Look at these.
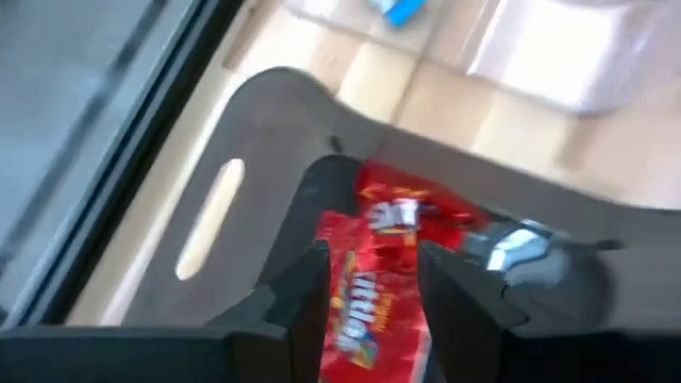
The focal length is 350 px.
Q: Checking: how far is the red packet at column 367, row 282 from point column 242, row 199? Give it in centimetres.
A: ~9.7 centimeters
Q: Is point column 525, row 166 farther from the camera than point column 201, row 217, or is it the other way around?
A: Point column 525, row 166
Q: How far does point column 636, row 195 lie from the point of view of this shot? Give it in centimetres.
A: ~17.7 centimeters
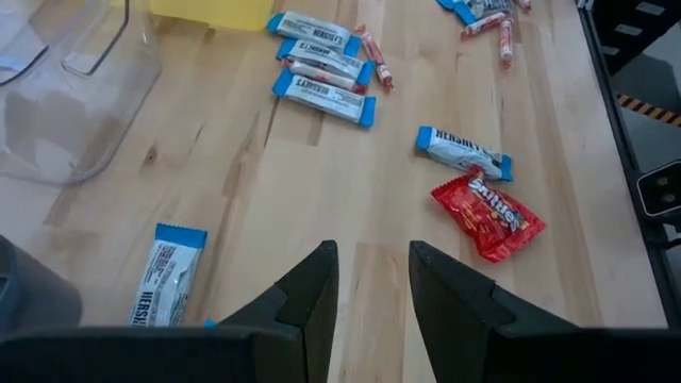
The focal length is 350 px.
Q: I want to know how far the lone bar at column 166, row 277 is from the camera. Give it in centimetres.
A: ~21.8 centimeters
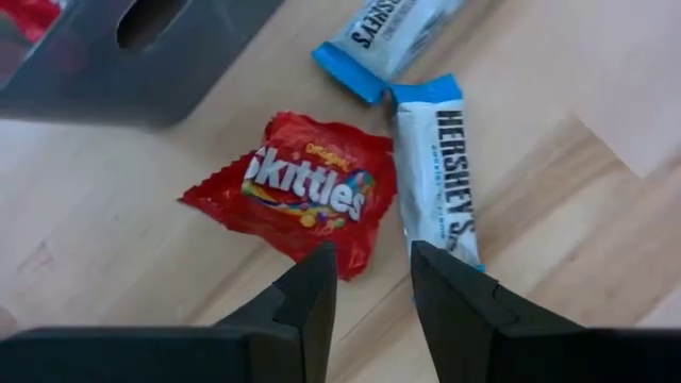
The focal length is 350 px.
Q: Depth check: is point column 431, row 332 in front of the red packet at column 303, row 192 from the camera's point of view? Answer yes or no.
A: Yes
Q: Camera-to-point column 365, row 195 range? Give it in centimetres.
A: ~13.8 centimeters
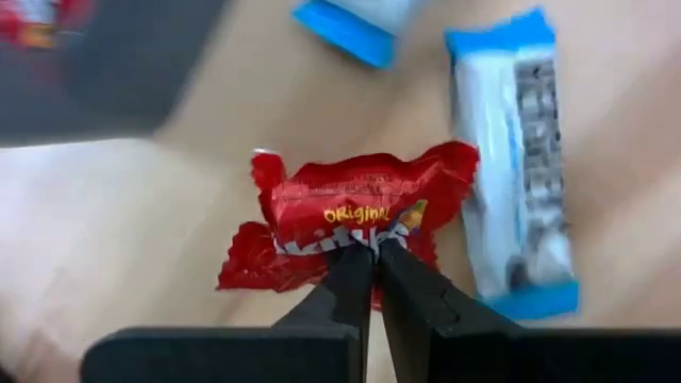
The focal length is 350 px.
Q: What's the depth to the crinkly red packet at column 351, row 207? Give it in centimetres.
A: ~9.6 centimeters
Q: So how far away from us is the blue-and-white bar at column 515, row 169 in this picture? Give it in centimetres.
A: ~9.4 centimeters
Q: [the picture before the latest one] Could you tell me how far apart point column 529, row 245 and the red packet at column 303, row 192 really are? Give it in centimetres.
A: ~10.2 centimeters
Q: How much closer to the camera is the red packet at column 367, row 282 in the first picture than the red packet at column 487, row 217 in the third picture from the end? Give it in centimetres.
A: 11.3 centimeters
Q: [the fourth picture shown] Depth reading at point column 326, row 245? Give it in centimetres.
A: ~10.1 centimeters
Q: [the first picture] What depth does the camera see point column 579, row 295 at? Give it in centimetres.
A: ~17.3 centimeters
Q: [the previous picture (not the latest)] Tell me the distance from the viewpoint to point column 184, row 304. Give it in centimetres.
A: ~16.0 centimeters
